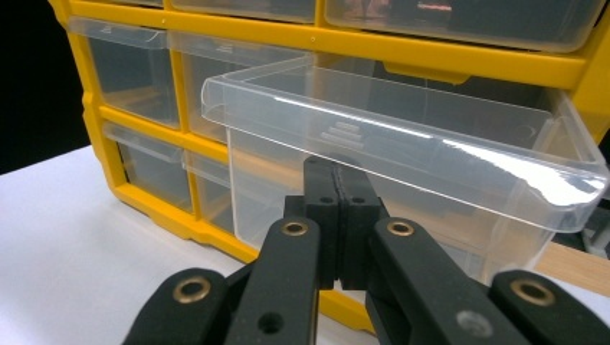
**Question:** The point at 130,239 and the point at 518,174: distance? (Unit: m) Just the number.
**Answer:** 0.349

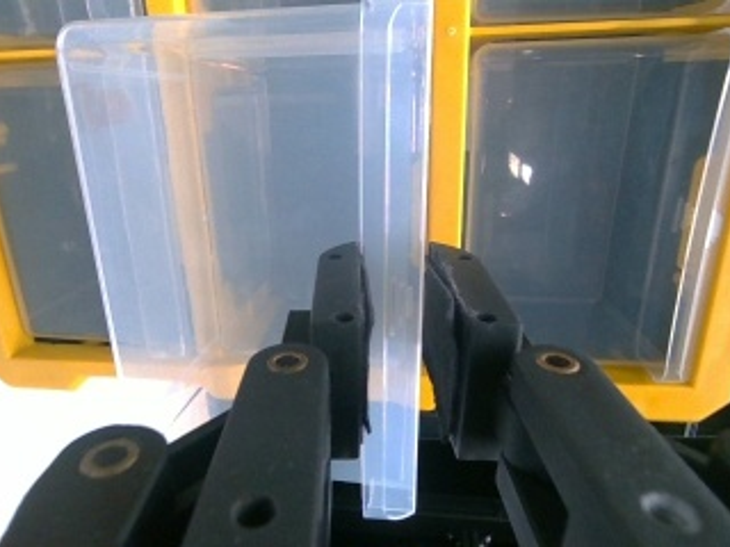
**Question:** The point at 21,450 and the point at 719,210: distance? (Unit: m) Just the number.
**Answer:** 0.322

